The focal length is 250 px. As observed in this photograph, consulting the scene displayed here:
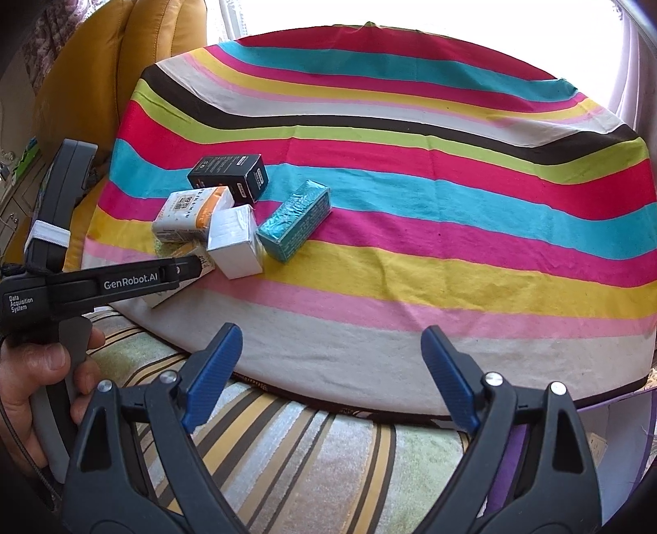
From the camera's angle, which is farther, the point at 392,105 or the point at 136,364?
the point at 392,105

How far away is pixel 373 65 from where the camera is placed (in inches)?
16.34

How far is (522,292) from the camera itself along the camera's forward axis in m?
0.176

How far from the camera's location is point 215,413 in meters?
0.126

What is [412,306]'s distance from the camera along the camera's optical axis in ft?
0.589

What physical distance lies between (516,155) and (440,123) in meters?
0.136

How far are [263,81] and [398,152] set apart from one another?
0.354 metres

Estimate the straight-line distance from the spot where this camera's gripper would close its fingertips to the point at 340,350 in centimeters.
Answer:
4.8

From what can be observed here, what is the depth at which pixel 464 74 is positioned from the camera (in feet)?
1.197

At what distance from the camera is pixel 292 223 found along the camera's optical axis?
194 millimetres

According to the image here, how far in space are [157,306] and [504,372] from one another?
0.303 metres

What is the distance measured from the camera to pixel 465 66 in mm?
356

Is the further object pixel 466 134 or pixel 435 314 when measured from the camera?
pixel 466 134

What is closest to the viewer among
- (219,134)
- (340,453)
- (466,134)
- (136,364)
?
(340,453)

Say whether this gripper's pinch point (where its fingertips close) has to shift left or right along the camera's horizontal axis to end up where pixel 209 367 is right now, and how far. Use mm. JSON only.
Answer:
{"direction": "left", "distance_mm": 46}

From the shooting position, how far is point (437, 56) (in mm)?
366

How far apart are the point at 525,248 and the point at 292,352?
23.7 centimetres

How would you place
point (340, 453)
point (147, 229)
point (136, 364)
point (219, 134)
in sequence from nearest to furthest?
point (340, 453)
point (136, 364)
point (147, 229)
point (219, 134)

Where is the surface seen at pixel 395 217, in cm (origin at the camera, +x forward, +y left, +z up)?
(23.0, -5.9, 3.6)

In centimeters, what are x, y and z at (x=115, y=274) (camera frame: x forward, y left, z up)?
(9.7, 11.4, -1.0)

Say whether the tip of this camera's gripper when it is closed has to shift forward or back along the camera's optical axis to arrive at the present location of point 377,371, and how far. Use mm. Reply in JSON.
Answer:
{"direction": "forward", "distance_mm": 28}

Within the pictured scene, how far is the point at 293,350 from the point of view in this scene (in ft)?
0.557

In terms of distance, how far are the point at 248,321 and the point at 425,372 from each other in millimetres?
136

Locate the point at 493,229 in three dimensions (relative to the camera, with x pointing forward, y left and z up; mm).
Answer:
(216, -162, 27)

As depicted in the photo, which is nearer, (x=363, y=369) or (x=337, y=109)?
(x=363, y=369)

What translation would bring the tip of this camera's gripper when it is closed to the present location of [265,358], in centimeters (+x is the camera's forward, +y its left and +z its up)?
(3.8, 4.9, -3.7)

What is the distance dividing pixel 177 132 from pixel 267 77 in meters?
0.233
